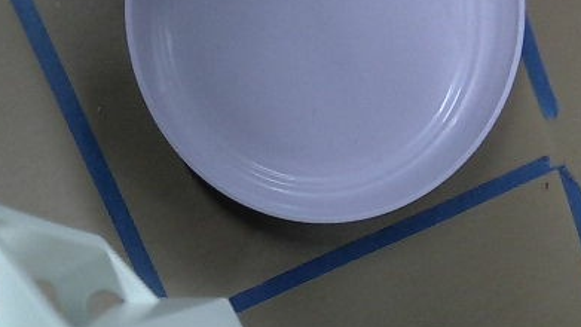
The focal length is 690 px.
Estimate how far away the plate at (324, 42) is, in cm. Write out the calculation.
Real span: about 19.4 cm
Opposite edges: (131, 58), (517, 58)
Apparent span = 517 - 131 = 386 px
Distance = focal length * real span / apparent span = 690 * 19.4 / 386 = 34.7 cm
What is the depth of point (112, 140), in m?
0.35
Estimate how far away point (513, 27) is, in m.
0.35
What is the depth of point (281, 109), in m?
0.35
